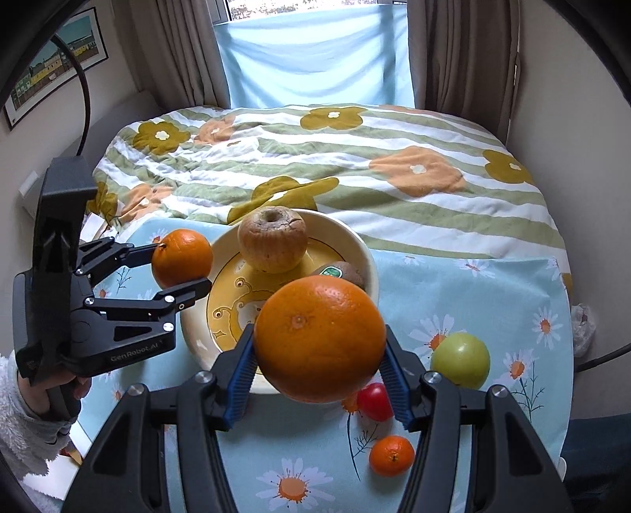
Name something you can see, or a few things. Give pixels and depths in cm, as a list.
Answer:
- small mandarin (391, 455): 13.4 cm
- flowered striped quilt (355, 157): 69.7 cm
- green apple (460, 362): 15.2 cm
- red fruit (375, 400): 16.7 cm
- daisy tablecloth (473, 292): 22.8 cm

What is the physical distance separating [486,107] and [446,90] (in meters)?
0.235

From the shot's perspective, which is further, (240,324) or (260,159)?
(260,159)

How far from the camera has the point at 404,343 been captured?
0.693 feet

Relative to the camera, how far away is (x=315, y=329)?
0.084m

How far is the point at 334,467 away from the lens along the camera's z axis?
0.157 meters

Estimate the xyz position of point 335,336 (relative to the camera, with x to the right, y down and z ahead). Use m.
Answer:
(0.007, 0.023, 0.083)

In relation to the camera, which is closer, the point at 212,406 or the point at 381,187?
the point at 212,406

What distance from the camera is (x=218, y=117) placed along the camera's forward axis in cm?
105.7

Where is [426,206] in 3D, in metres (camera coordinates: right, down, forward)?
(0.272, -0.154, 0.542)

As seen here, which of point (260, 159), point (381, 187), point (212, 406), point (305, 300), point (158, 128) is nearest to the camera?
point (212, 406)

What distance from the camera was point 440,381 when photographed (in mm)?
68

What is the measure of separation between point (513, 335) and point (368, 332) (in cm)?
22.5

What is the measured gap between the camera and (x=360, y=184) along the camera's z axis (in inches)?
22.98

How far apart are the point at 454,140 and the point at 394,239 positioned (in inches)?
23.39

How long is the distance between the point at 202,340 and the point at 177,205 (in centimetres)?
69.0

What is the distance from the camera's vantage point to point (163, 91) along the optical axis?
3.279 feet

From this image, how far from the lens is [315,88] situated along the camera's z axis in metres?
1.126
